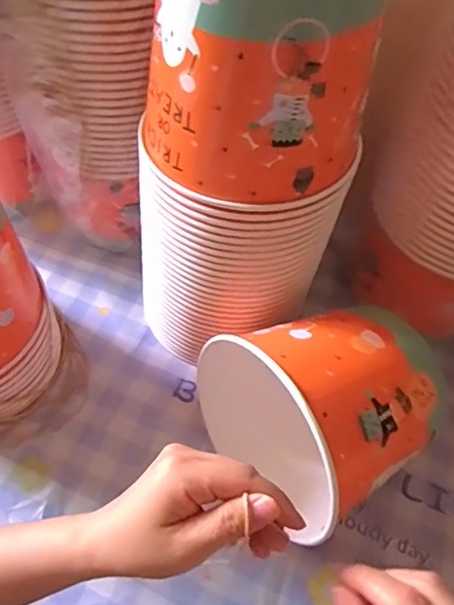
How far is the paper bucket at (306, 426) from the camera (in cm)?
39.9
